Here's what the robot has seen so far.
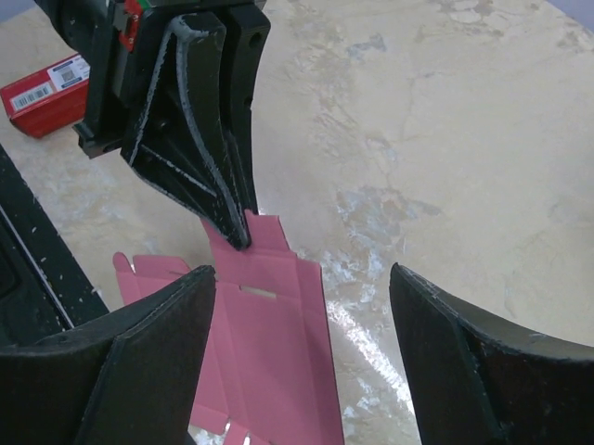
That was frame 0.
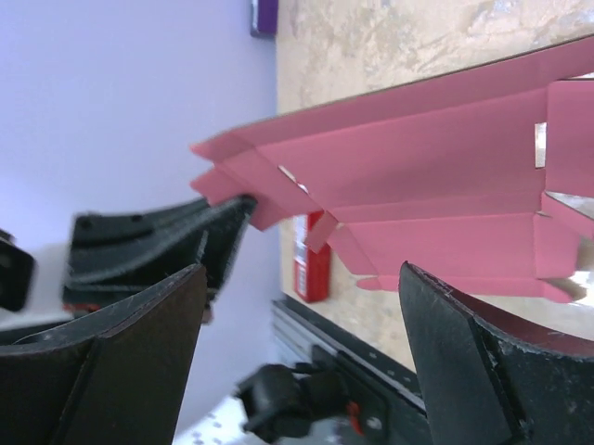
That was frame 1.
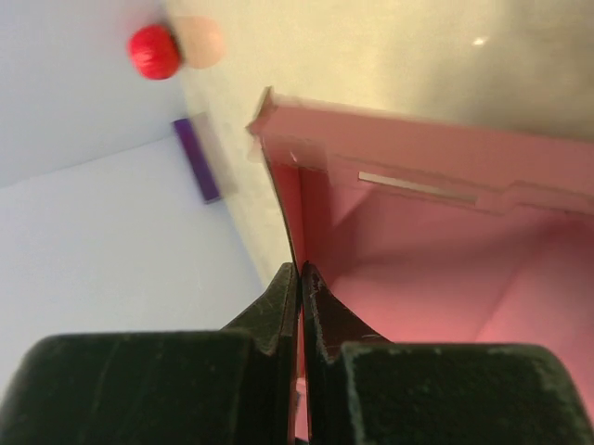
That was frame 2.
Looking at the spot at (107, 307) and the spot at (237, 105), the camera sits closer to the spot at (237, 105).
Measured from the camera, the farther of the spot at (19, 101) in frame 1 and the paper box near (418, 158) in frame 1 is the spot at (19, 101) in frame 1.
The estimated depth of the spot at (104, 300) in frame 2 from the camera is 73.8 cm.
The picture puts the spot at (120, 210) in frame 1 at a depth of 66.2 cm.
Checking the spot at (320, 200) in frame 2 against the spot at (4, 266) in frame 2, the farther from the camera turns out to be the spot at (4, 266) in frame 2.
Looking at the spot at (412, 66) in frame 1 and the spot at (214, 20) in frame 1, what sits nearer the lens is the spot at (412, 66) in frame 1.
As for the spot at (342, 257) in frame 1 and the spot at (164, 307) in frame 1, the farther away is the spot at (342, 257) in frame 1.
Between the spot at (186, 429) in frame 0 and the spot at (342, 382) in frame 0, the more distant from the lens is the spot at (342, 382) in frame 0.
